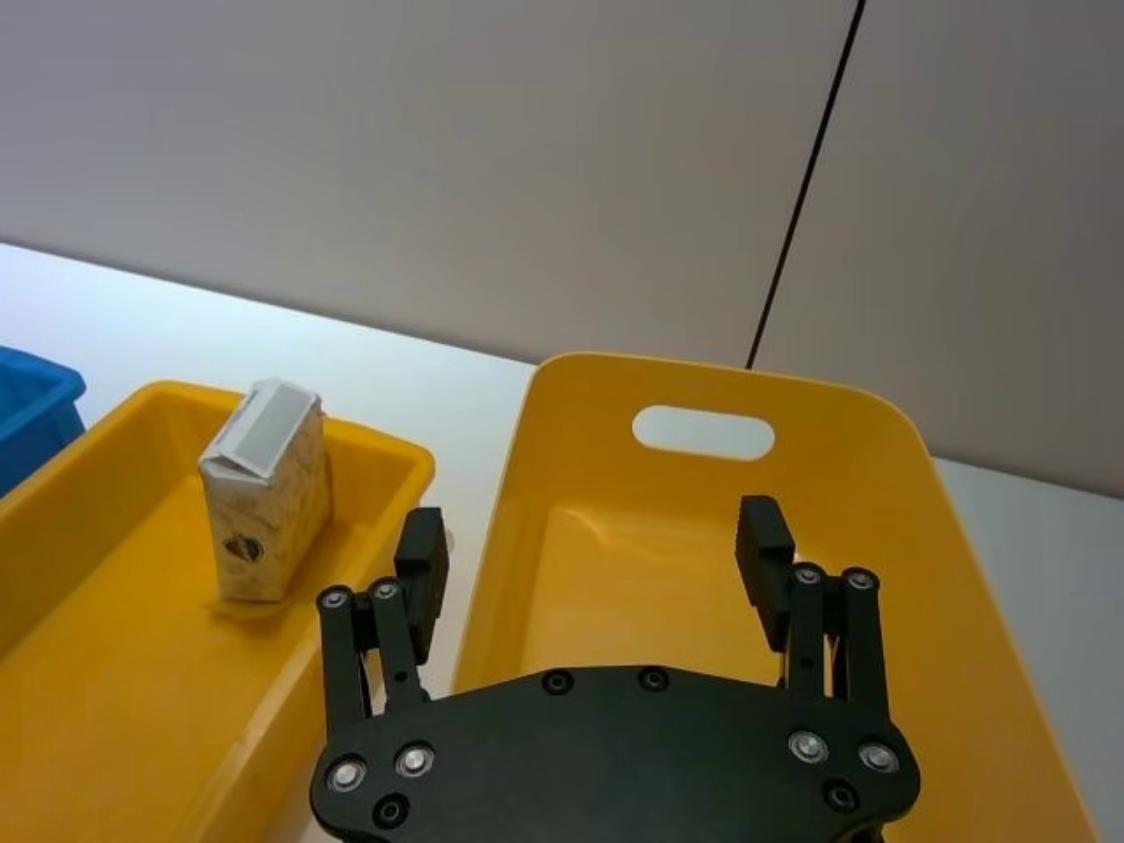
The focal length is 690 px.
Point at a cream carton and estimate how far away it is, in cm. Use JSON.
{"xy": [267, 492], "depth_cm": 30.7}
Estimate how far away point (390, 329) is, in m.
0.58
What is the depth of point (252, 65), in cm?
45.7
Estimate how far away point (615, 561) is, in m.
0.41
